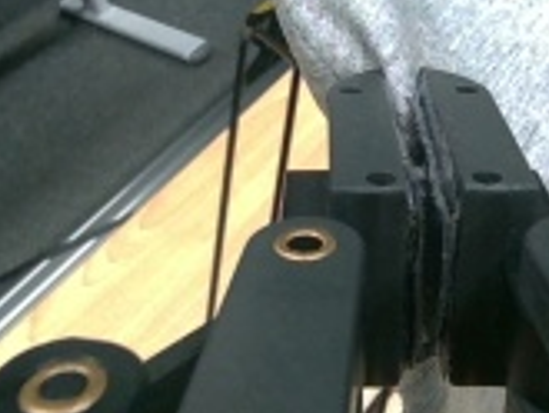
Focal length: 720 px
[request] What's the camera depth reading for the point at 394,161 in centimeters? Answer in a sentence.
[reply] That's 9.0 cm.
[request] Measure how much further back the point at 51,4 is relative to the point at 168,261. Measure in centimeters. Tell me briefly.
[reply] 150.4 cm, approximately.
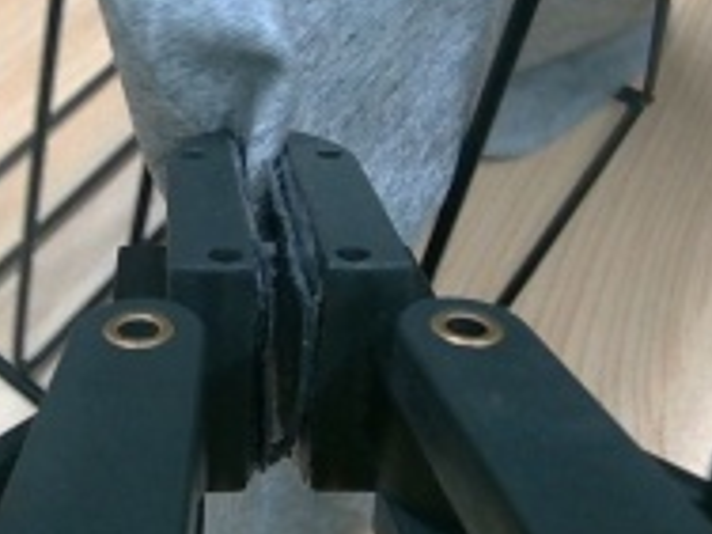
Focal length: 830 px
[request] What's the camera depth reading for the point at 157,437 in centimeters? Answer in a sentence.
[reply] That's 6.1 cm.
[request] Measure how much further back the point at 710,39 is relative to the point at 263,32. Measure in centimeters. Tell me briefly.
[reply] 18.8 cm, approximately.
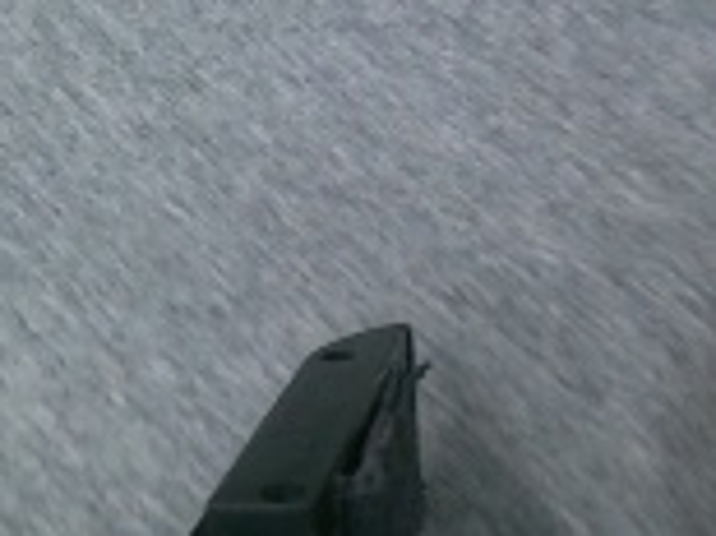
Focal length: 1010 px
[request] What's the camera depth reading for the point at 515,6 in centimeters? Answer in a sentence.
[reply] That's 13.9 cm.
